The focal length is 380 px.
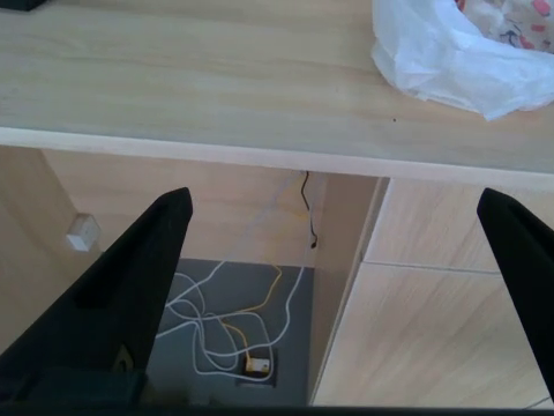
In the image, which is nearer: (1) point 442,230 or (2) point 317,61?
(1) point 442,230

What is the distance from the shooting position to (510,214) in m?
0.11

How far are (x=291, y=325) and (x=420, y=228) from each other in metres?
0.91

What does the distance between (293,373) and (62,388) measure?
116.0cm

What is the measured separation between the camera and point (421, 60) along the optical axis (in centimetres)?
28.9

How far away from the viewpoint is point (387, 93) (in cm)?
36.9

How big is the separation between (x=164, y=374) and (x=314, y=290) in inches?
19.96

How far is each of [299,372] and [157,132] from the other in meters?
0.99

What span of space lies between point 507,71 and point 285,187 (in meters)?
0.78

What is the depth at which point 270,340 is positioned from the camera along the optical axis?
1.18 meters

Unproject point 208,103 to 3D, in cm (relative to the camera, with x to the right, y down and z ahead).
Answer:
(-6.1, -9.4, 35.3)

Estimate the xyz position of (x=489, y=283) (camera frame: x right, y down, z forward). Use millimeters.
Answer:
(253, 90, 431)

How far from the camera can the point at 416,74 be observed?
11.61 inches

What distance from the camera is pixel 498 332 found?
52.4 centimetres

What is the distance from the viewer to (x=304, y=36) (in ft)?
1.45

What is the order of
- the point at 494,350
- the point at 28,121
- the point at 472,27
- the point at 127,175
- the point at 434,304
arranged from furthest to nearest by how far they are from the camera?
1. the point at 127,175
2. the point at 494,350
3. the point at 434,304
4. the point at 28,121
5. the point at 472,27

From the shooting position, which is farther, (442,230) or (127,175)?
(127,175)

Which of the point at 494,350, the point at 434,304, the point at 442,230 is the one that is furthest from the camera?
the point at 494,350

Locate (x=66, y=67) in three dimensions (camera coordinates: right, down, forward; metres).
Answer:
(-0.204, -0.137, 0.391)

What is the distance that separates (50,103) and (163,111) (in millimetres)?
99

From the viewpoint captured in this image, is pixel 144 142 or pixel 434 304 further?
pixel 434 304

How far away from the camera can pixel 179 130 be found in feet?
1.08

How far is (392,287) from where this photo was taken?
457 millimetres
